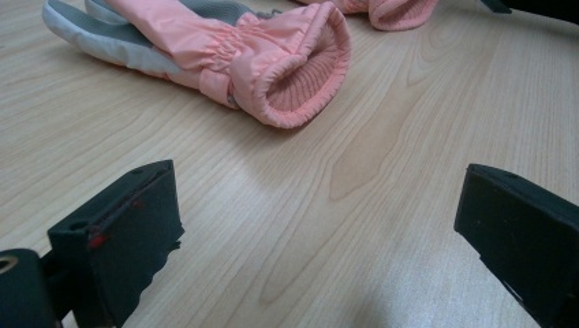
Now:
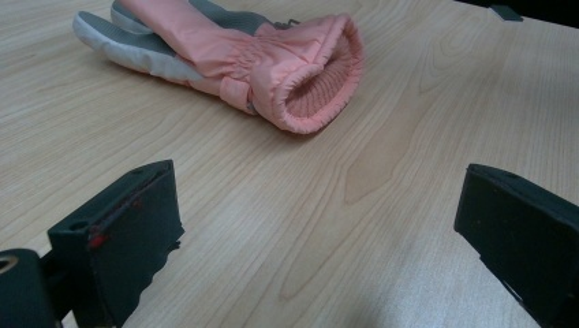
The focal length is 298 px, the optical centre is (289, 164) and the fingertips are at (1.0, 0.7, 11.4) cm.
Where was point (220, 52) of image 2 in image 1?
[199, 42]
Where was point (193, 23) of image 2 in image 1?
[170, 12]
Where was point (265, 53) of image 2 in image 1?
[246, 44]
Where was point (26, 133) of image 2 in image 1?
out of view
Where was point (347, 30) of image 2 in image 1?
[332, 20]
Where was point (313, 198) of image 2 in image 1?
[297, 196]
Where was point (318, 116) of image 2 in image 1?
[303, 110]
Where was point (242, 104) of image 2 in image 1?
[222, 98]
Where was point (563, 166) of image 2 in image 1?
[552, 159]
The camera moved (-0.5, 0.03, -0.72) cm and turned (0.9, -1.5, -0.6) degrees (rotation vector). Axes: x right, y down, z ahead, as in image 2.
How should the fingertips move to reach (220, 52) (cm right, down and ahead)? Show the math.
Match in image 1: (199, 42)
Lens distortion: small
With the camera's turn undone = (199, 42) rotated by (-0.9, 1.5, 0.6) degrees = (209, 47)
Shift in x = 209 − 220 = -11 px
Pixels from centre = 209 − 289 = -80 px
Depth = (focal length × move right − pixels from centre × move ahead) ÷ shift = (298 × (-0.5) − (-80) × (-0.72)) ÷ (-11) = (-149 − 57.6) ÷ (-11) = -206.6 ÷ (-11) = 18.8 cm
Right of the camera = (x − centre x) × depth ÷ focal length = (220 − 289) × 18.8 ÷ 298 = -4.4 cm
Down from the camera = (y − centre y) × depth ÷ focal length = (52 − 164) × 18.8 ÷ 298 = -7.1 cm
From the fingertips = (right, down, depth) − fingertips = (-4.4, -7.1, 18.8) − (1.0, 0.7, 11.4) = (-5.4, -7.8, 7.4) cm
Is that point where the fingertips would close? no
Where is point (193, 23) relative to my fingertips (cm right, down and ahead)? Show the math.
Match in image 1: (170, 12)
Lens distortion: small
With the camera's turn undone = (170, 12) rotated by (-0.9, 1.5, 0.6) degrees = (181, 18)
Shift in x = 181 − 193 = -12 px
Pixels from centre = 181 − 289 = -108 px
Depth = (focal length × move right − pixels from centre × move ahead) ÷ shift = (298 × (-0.5) − (-108) × (-0.72)) ÷ (-12) = (-149 − 77.76) ÷ (-12) = -226.76 ÷ (-12) = 18.9 cm
Right of the camera = (x − centre x) × depth ÷ focal length = (193 − 289) × 18.9 ÷ 298 = -6.1 cm
Down from the camera = (y − centre y) × depth ÷ focal length = (23 − 164) × 18.9 ÷ 298 = -8.9 cm
From the fingertips = (right, down, depth) − fingertips = (-6.1, -8.9, 18.9) − (1.0, 0.7, 11.4) = (-7.1, -9.6, 7.5) cm
Is that point where the fingertips would close? no
